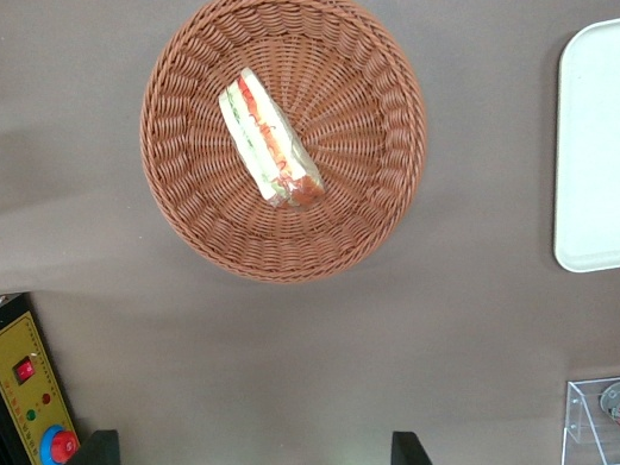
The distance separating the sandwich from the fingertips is 0.329 m.
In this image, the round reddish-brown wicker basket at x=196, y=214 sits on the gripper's left.
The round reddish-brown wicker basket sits 0.529 m from the camera.
